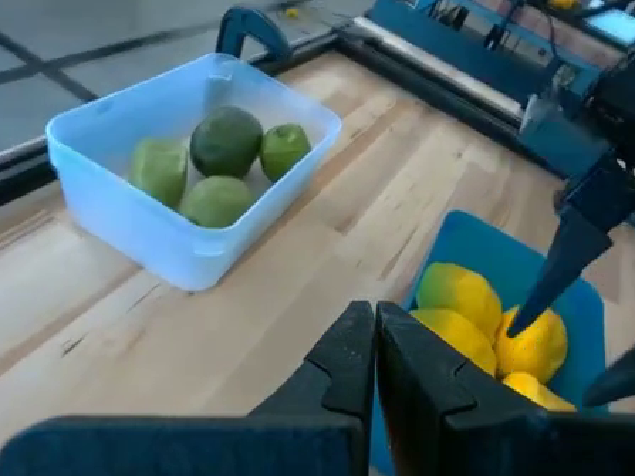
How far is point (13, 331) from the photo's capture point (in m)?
0.248

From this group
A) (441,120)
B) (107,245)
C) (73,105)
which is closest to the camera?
(107,245)

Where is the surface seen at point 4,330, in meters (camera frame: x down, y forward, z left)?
(0.049, 0.247, 0.165)

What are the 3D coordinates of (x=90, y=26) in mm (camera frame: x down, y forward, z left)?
(-1028, 2277, 1102)

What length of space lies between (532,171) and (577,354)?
1.109 ft

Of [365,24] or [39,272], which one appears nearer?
[39,272]

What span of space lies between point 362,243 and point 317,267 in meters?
0.055

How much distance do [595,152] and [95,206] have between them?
27.0 cm

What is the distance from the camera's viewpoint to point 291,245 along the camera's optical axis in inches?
14.04

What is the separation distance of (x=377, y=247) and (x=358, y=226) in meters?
0.026

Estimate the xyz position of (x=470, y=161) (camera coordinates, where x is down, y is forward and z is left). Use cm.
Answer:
(-9.2, 54.9, -18.5)

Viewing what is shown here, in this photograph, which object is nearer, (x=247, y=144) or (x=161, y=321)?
(x=161, y=321)

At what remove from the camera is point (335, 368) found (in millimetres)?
70

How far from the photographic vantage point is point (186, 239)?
0.848 feet

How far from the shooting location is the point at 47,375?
0.780ft

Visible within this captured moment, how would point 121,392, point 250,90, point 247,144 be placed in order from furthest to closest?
point 250,90 > point 247,144 > point 121,392

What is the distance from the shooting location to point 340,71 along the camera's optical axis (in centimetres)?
60.6

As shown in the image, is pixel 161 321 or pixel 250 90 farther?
pixel 250 90

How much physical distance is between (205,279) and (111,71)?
6.876ft

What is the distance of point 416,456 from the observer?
69mm

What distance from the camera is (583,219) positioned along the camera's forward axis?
0.659ft

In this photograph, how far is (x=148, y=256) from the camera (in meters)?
0.290

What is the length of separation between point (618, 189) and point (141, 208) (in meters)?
0.239
